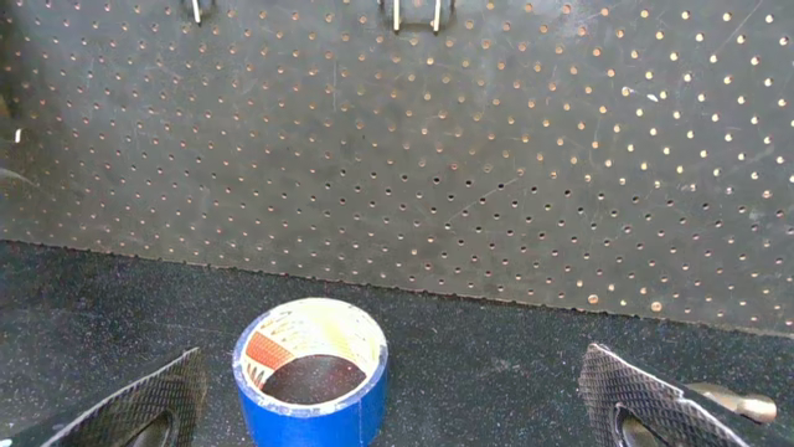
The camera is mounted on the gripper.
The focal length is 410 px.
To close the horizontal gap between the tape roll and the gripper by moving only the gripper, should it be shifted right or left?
left
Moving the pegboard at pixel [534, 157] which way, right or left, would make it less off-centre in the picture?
left
